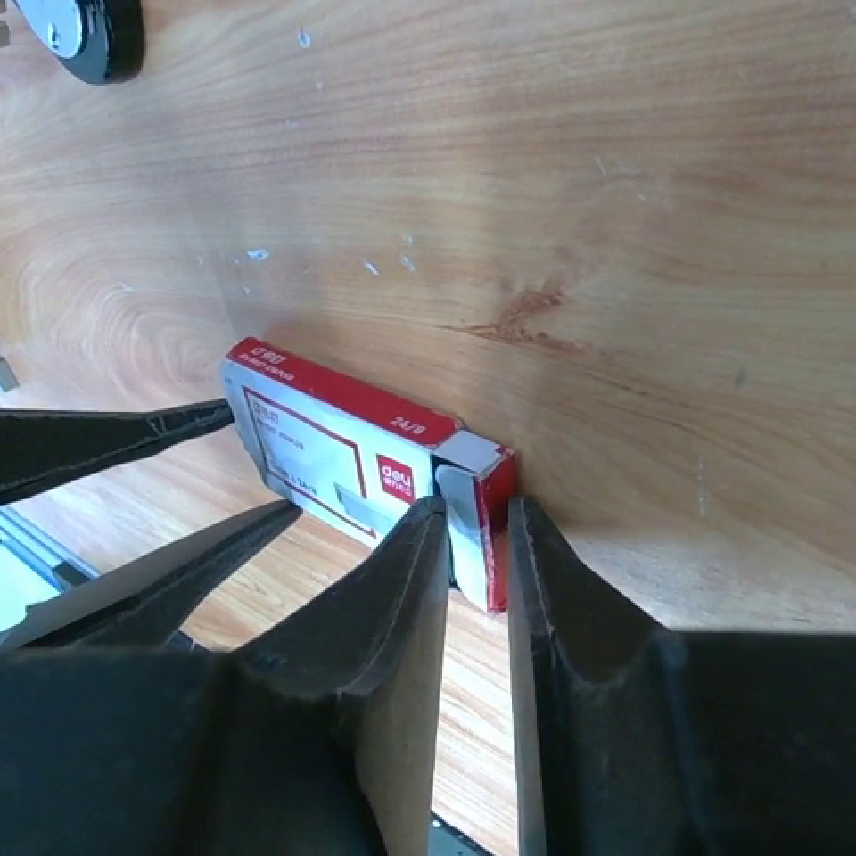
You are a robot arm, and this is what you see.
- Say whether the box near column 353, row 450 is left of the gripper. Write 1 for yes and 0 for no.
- 1
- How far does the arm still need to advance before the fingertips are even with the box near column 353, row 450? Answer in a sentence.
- Projected onto the approach axis, the distance from the fingertips to the box near column 353, row 450 comes to 17 millimetres.
